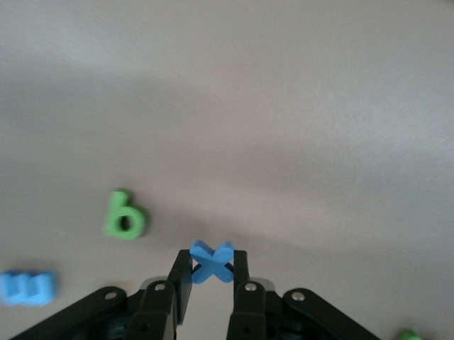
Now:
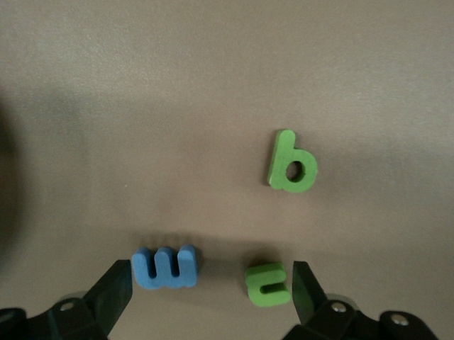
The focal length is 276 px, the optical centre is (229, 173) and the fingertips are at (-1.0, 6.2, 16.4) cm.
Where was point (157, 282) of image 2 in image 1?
[14, 300]
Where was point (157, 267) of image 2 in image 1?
[16, 288]
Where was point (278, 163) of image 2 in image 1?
[108, 217]
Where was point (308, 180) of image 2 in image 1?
[134, 231]
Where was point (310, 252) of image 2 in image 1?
[141, 285]
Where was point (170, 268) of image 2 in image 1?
[27, 290]
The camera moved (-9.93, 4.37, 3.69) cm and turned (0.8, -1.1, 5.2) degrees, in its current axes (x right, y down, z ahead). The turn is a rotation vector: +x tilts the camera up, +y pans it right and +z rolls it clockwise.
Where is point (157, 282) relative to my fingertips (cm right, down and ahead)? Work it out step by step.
In image 1: (14, 300)
Lens distortion: small
Corrected for the turn = (14, 300) rotated by (-0.8, 1.1, -5.2) degrees = (33, 321)
Shift in x = 33 - 157 = -124 px
Pixels from centre = 33 - 229 = -196 px
Depth = (focal length * move right - pixels from centre * move ahead) / shift = (276 * (-9.93) - (-196) * 3.69) / (-124) = (-2740.68 - (-723.24)) / (-124) = -2017.44 / (-124) = 16.3 cm
Right of the camera ≈ -4.3 cm
Down from the camera ≈ 6.6 cm
From the fingertips = (right, down, depth) - fingertips = (-4.3, 6.6, 16.3) - (-1.0, 6.2, 16.4) = (-3.3, 0.4, -0.1) cm
Between the fingers? maybe
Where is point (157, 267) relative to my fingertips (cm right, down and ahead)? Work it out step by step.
In image 1: (16, 288)
Lens distortion: small
Corrected for the turn = (16, 288) rotated by (-0.8, 1.1, -5.2) degrees = (34, 309)
Shift in x = 34 - 157 = -123 px
Pixels from centre = 34 - 229 = -195 px
Depth = (focal length * move right - pixels from centre * move ahead) / shift = (276 * (-9.93) - (-195) * 3.69) / (-123) = (-2740.68 - (-719.55)) / (-123) = -2021.13 / (-123) = 16.4 cm
Right of the camera = (x - centre x) * depth / focal length = (157 - 229) * 16.4 / 276 = -4.3 cm
Down from the camera = (y - centre y) * depth / focal length = (267 - 173) * 16.4 / 276 = 5.6 cm
From the fingertips = (right, down, depth) - fingertips = (-4.3, 5.6, 16.4) - (-1.0, 6.2, 16.4) = (-3.3, -0.6, 0.0) cm
Between the fingers? maybe
